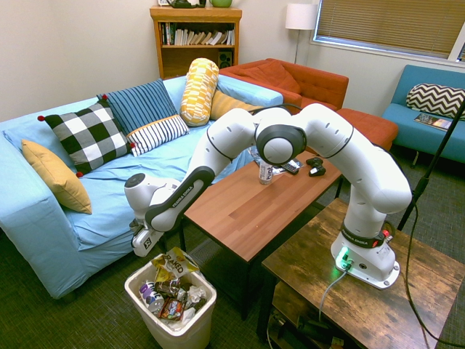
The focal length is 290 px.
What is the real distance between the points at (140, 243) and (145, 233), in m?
0.036
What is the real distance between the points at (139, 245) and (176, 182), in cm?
23.4
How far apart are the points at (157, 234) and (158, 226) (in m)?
0.187
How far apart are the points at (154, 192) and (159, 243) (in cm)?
23.0
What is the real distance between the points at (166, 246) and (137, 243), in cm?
16.4
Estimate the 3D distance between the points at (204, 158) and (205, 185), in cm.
7.1
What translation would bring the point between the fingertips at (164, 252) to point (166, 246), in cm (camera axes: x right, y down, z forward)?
1.0, -2.6, -1.8
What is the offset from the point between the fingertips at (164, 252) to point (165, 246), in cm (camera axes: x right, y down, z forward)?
0.8, -2.7, -2.3
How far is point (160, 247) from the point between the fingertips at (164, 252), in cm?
5.4
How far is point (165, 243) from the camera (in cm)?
105.5
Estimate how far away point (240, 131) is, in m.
0.748
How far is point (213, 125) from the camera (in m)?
0.780
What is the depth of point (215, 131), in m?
0.767
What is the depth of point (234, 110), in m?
0.755
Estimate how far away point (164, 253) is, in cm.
106.6
